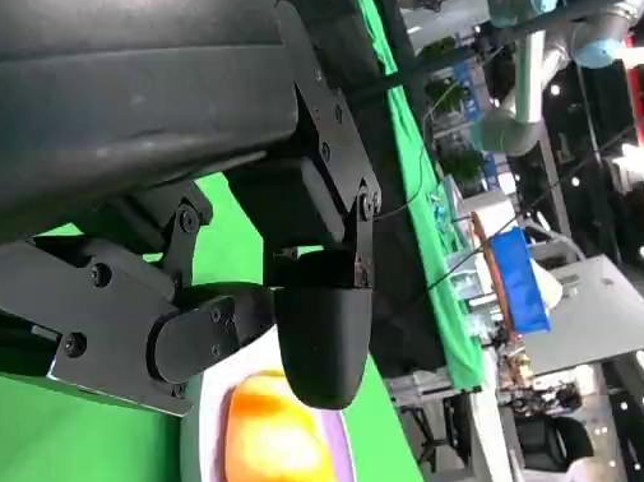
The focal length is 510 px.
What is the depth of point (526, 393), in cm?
534.7
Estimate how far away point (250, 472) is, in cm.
25.5
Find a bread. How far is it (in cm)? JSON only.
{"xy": [279, 471], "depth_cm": 25.6}
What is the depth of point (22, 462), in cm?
16.8
